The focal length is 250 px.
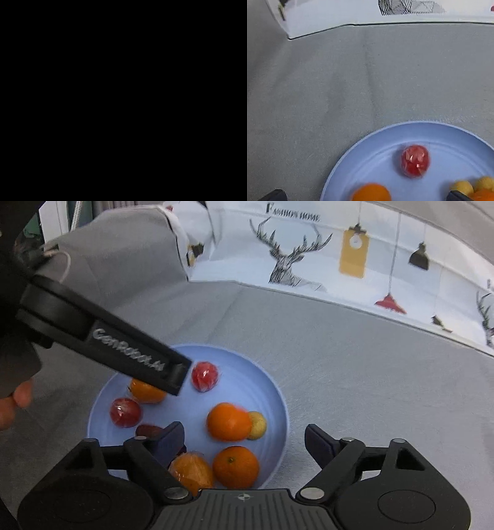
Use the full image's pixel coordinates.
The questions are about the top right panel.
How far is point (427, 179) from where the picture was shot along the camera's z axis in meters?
0.23

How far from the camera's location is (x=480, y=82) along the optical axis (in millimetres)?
323

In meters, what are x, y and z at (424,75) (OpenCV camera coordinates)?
(0.074, -0.036, 0.332)

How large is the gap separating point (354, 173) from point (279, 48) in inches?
9.25

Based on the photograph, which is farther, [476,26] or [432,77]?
[476,26]

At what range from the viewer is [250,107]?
26.3 cm

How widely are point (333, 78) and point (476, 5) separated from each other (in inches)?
13.67

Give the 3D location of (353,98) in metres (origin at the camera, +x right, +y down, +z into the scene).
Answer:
(-0.021, -0.002, 0.306)

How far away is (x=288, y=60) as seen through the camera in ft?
1.13

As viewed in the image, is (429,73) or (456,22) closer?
(429,73)

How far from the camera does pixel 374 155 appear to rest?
23.9 centimetres

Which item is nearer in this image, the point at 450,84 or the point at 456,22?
the point at 450,84

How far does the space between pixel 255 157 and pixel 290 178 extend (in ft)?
0.15

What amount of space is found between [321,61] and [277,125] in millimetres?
122

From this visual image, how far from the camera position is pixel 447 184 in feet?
0.73

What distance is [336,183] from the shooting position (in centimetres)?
21.5

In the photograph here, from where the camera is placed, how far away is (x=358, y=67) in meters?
0.34
